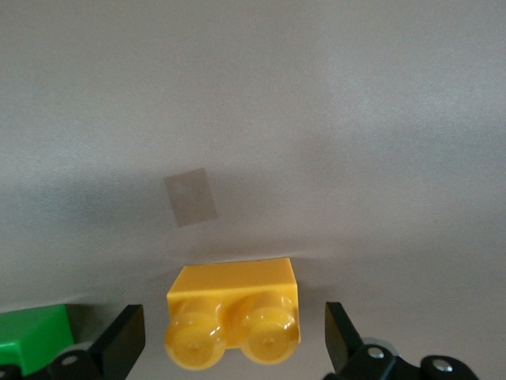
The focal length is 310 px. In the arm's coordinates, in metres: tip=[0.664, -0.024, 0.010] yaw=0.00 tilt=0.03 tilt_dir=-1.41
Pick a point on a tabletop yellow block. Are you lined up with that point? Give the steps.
Tabletop yellow block: pixel (235, 311)
Where the gripper would land: (236, 309)
Error right in the picture ≈ 0.001 m
Error up in the picture ≈ 0.010 m
Picture right, in the arm's axes = (cos(yaw), sin(yaw)) = (cos(0.00), sin(0.00)) = (1.000, 0.000)
Picture up, in the arm's axes = (-sin(yaw), cos(yaw)) = (0.000, 1.000)
Move = error right · picture right + error up · picture up = 0.001 · (1.000, 0.000) + 0.010 · (0.000, 1.000) = (0.001, 0.010) m
New position = tip + move = (0.664, -0.024) + (0.001, 0.010) = (0.665, -0.014) m
Length of the move = √(0.001² + 0.010²) = 0.010 m
Lined up (within 0.02 m)? 0.010 < 0.02, so yes
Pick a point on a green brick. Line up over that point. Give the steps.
Green brick: pixel (34, 340)
Where the gripper would land: (236, 309)
Error right in the picture ≈ -0.101 m
Error up in the picture ≈ -0.008 m
Picture right, in the arm's axes = (cos(yaw), sin(yaw)) = (cos(0.00), sin(0.00)) = (1.000, 0.000)
Picture up, in the arm's axes = (-sin(yaw), cos(yaw)) = (0.000, 1.000)
Move = error right · picture right + error up · picture up = -0.101 · (1.000, 0.000) + (-0.008) · (0.000, 1.000) = (-0.101, -0.008) m
New position = tip + move = (0.664, -0.024) + (-0.101, -0.008) = (0.563, -0.032) m
Length of the move = √((-0.101)² + (-0.008)²) = 0.101 m
Lined up already (within 0.02 m)? 0.101 ≥ 0.02, so no
